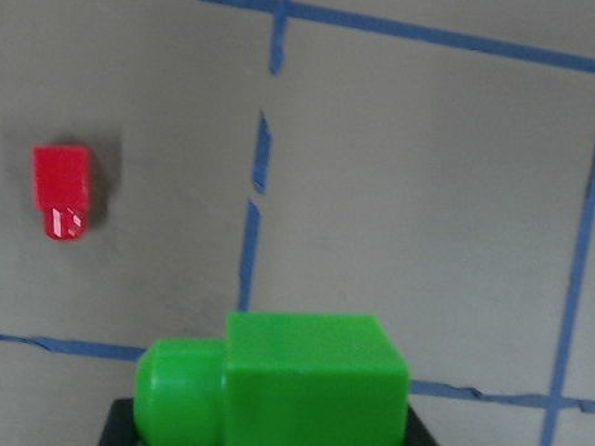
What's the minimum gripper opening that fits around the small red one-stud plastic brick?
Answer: Roughly 3.2 centimetres.
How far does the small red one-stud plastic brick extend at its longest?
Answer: 5.8 centimetres end to end.
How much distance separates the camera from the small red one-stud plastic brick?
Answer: 35.4 centimetres, roughly.
